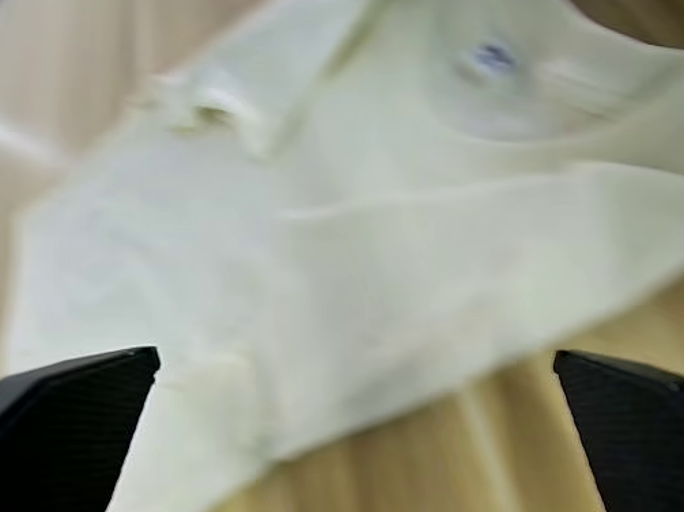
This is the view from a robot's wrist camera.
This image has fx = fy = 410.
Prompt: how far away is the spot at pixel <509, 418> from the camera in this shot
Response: about 14.0 cm

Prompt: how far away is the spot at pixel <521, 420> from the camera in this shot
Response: about 13.8 cm

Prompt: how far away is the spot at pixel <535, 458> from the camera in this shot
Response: about 13.1 cm

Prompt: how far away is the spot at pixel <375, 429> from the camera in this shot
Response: about 16.5 cm

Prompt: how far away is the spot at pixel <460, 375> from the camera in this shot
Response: about 15.1 cm

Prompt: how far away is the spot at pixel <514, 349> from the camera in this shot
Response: about 14.6 cm

